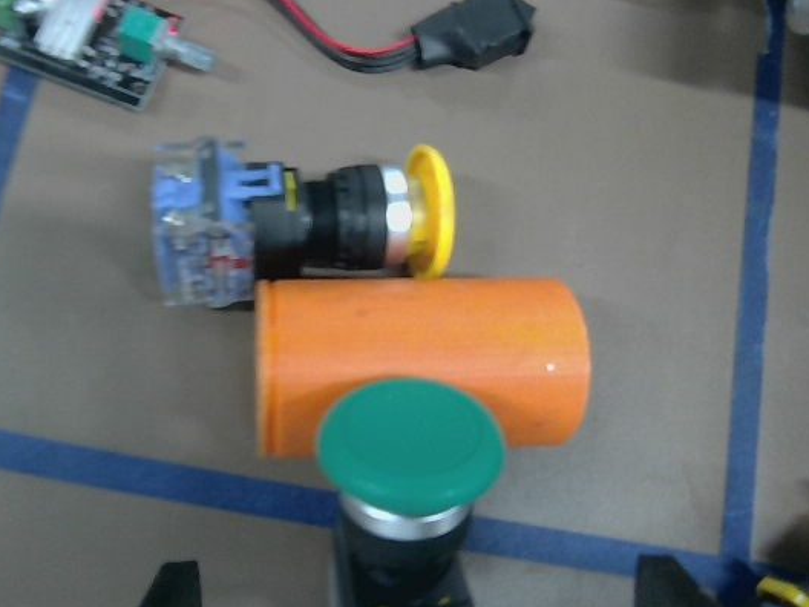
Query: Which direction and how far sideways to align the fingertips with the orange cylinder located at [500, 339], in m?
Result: Right: 0.024 m.
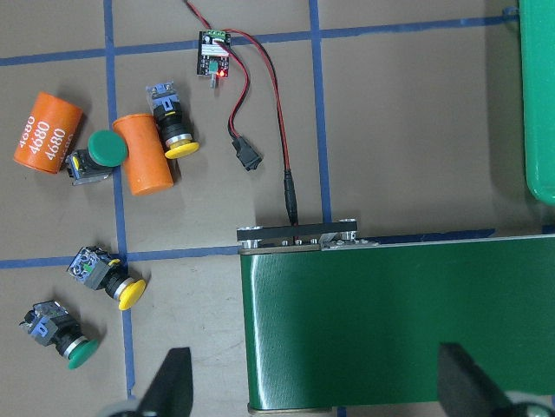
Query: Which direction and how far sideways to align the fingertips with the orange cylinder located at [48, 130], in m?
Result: Left: 0.260 m.
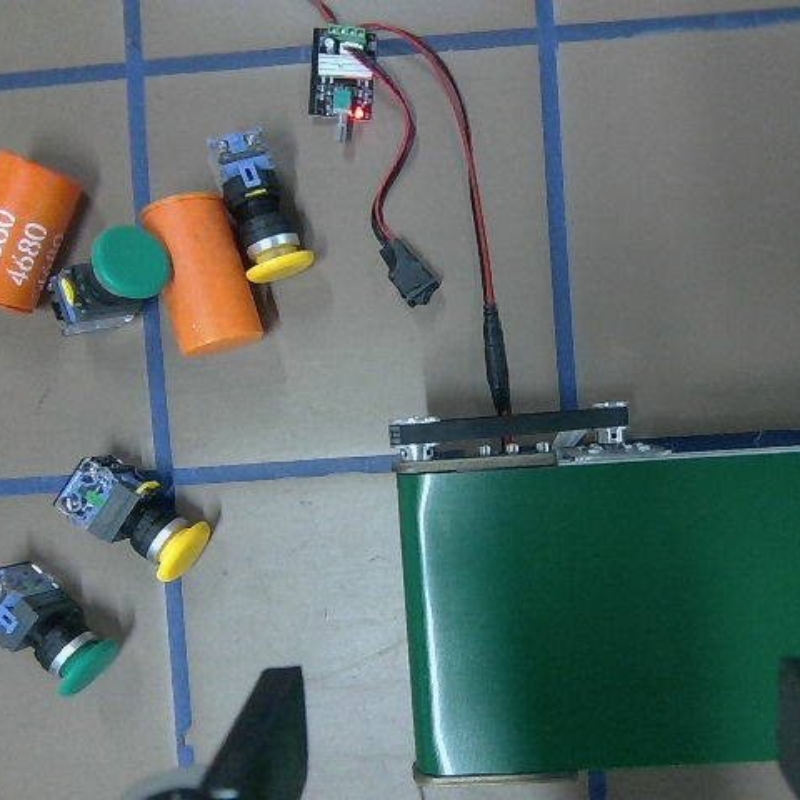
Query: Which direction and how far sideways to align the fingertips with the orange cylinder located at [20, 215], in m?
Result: Left: 0.257 m.
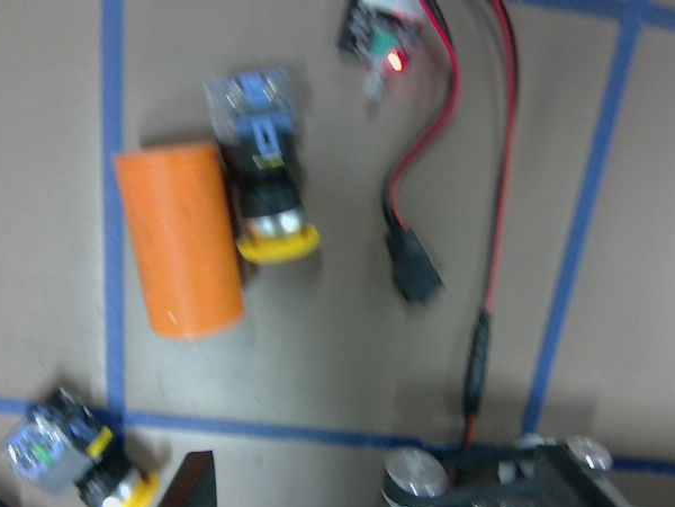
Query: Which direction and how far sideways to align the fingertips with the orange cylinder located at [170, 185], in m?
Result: Left: 0.080 m.
